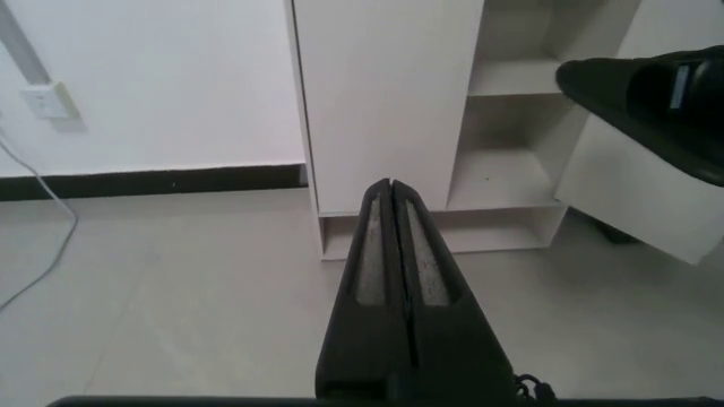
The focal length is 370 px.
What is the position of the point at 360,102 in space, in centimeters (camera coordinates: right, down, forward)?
(0.4, -12.8, 45.2)

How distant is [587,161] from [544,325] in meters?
0.26

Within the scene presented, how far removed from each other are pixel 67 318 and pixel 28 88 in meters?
0.39

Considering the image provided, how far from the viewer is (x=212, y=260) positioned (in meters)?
0.66

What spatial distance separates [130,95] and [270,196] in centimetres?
30.7

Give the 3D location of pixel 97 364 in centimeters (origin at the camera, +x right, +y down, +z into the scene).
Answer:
(-36.9, 22.5, 52.6)

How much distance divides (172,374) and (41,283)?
0.32 m

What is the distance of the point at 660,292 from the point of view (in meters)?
0.61

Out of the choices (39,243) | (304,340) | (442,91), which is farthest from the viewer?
(39,243)

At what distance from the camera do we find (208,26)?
0.59m

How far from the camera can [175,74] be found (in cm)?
63.8

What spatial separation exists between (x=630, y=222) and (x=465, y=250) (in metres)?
0.25

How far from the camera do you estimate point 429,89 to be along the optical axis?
0.45 metres

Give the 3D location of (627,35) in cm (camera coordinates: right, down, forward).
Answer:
(31.4, -19.9, 42.3)

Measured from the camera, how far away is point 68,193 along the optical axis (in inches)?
30.18

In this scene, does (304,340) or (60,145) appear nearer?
(304,340)

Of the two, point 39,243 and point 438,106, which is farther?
point 39,243

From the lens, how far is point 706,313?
0.58 metres

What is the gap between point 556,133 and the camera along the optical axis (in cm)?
58.1

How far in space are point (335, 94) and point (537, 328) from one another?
45.7cm

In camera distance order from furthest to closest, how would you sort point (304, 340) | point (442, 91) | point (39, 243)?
point (39, 243), point (304, 340), point (442, 91)

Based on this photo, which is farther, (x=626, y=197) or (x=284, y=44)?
(x=284, y=44)

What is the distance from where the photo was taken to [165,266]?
2.129 ft
